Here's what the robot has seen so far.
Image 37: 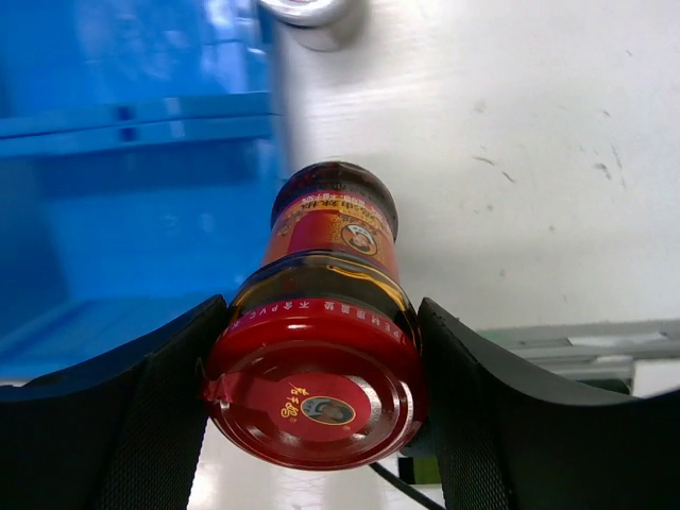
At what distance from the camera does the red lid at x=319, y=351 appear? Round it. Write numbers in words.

four inches

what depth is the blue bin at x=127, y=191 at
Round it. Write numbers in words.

fourteen inches

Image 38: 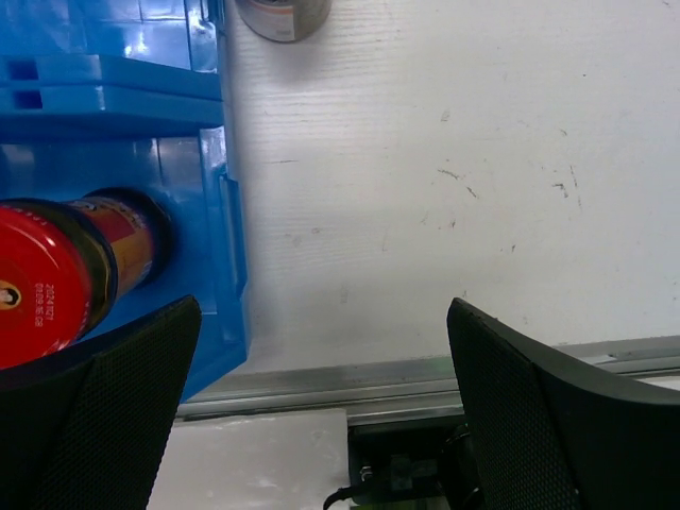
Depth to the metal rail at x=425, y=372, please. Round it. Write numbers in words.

thirteen inches

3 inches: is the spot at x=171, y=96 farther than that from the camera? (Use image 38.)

yes

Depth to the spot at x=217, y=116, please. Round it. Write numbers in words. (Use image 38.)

nine inches

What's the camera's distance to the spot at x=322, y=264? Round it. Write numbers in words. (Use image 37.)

five inches

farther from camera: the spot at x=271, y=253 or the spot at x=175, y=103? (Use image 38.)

the spot at x=271, y=253

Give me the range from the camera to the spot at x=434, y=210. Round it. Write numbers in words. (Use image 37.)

thirteen inches

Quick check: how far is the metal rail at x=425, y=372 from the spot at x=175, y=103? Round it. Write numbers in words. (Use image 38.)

ten inches

